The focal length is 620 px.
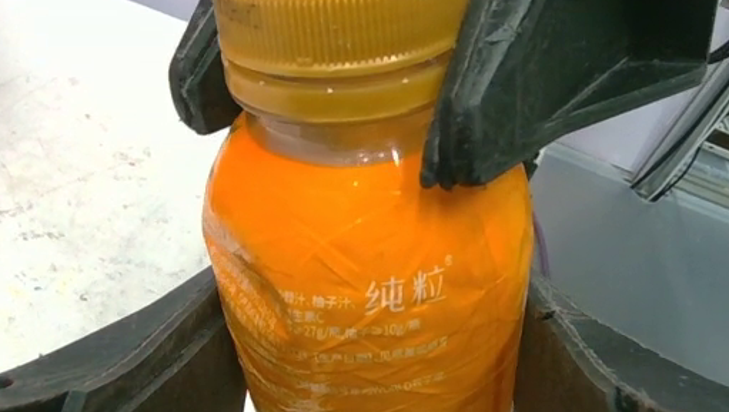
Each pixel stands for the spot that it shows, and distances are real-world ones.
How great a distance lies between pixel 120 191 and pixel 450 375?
0.483 meters

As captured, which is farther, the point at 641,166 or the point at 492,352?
the point at 641,166

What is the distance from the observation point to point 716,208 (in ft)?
2.665

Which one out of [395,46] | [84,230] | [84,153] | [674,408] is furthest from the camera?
[84,153]

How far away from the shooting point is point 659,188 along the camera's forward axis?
772 mm

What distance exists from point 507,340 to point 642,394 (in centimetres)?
4.2

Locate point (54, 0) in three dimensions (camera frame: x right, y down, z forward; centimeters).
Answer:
(-34.6, -23.1, 70.7)

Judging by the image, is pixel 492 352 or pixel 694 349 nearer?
pixel 492 352

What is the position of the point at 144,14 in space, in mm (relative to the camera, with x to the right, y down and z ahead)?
(-257, -225, 738)

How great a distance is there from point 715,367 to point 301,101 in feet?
2.098

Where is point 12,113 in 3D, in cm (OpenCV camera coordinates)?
(-31.2, -8.3, 56.3)

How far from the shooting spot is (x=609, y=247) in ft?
2.223

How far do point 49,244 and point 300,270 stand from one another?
44.5cm

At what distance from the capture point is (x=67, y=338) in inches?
16.75

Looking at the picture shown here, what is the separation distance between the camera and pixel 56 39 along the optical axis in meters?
0.657

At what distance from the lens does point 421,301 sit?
0.309ft

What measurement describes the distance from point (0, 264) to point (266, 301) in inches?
16.90

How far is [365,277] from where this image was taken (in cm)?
9.2

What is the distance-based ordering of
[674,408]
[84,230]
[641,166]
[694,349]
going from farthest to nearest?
[641,166] > [694,349] > [84,230] > [674,408]

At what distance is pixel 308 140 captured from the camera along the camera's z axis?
91 millimetres

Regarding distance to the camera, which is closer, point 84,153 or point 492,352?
point 492,352

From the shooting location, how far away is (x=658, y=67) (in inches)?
5.01

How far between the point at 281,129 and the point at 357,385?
44 millimetres
